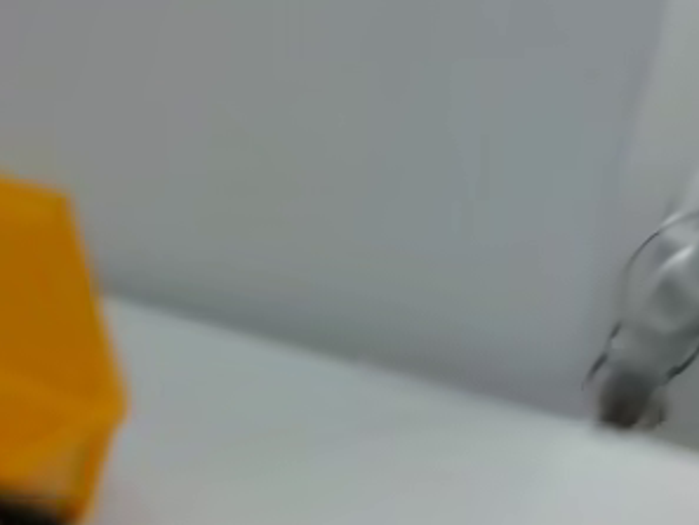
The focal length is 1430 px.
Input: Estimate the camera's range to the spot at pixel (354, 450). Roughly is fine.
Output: 64 centimeters
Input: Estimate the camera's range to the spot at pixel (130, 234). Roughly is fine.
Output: 81 centimeters
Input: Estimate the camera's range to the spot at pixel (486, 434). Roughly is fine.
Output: 70 centimeters
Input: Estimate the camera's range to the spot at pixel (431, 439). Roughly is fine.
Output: 68 centimeters
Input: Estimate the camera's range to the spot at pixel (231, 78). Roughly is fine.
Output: 79 centimeters
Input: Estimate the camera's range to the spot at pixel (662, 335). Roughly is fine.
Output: 190 centimeters
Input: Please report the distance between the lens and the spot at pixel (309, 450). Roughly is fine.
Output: 63 centimeters
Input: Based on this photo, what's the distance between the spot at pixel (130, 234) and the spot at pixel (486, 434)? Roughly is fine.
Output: 24 centimeters
